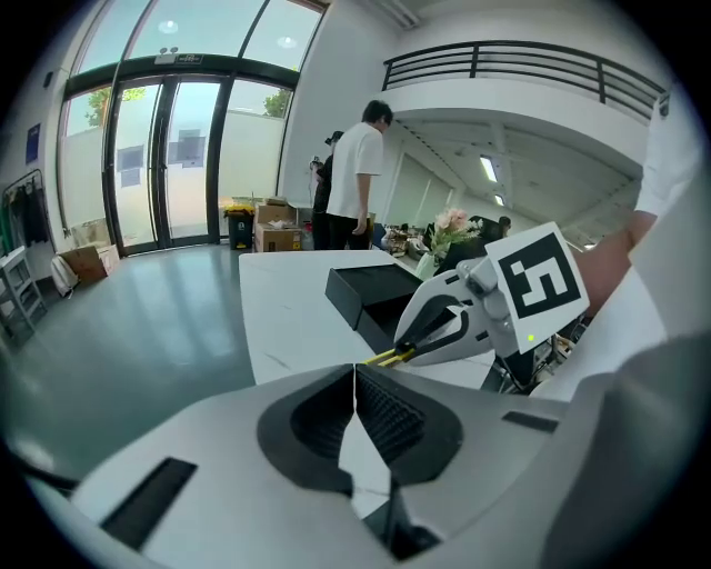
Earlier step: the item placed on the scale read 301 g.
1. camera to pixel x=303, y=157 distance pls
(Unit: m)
2.12 metres
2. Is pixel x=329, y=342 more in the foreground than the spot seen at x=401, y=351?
no
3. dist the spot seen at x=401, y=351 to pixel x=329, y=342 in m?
0.16 metres
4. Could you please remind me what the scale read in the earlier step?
The scale read 301 g.
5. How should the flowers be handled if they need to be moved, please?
Gently, without crushing the petals.
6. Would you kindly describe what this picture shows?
A wide-angle view from a gripper shows a white table in a bright room, with a second gripper bearing a square marker, people standing in the background, and glass doors on the left.
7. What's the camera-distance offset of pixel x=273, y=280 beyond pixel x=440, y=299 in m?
0.27 metres
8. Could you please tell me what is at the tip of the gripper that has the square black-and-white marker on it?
There is a thin yellow-and-black item at its tip.
